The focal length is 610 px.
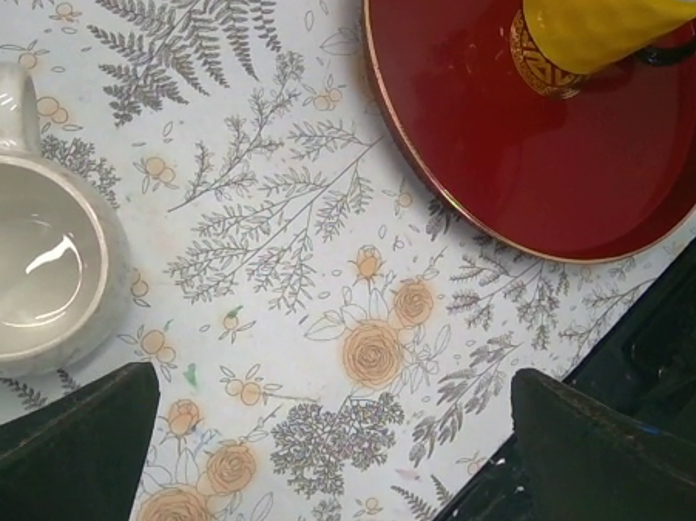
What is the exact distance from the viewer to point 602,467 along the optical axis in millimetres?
97

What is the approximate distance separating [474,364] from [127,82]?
0.27 m

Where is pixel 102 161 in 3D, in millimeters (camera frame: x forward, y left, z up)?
(319, 129, 52)

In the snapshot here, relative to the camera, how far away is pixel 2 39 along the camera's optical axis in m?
0.31

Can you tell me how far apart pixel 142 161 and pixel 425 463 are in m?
0.24

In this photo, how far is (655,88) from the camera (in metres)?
0.46

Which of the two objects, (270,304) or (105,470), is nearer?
(105,470)

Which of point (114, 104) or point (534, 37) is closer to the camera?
point (114, 104)

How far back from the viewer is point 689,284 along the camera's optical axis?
0.46m

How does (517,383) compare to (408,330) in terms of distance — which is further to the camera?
(408,330)

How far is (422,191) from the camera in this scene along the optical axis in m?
0.39

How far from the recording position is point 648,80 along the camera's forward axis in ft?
1.51

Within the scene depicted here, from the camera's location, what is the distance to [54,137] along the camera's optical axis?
31.1 cm

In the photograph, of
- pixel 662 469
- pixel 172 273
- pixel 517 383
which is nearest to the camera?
pixel 662 469

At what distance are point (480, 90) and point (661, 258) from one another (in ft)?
0.63

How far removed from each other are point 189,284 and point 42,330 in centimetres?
7.7

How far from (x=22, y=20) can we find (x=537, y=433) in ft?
1.04

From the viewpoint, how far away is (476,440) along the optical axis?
0.39 m

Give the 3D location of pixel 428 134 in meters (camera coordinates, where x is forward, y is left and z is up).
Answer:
(0.386, -0.050, 0.078)

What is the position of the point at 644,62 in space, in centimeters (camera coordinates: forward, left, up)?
(44.7, -21.3, 14.2)

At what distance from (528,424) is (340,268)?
0.23 meters

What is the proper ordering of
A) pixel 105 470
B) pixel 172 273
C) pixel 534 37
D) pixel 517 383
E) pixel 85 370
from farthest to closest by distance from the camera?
pixel 534 37
pixel 172 273
pixel 85 370
pixel 517 383
pixel 105 470

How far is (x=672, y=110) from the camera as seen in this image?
0.47 metres
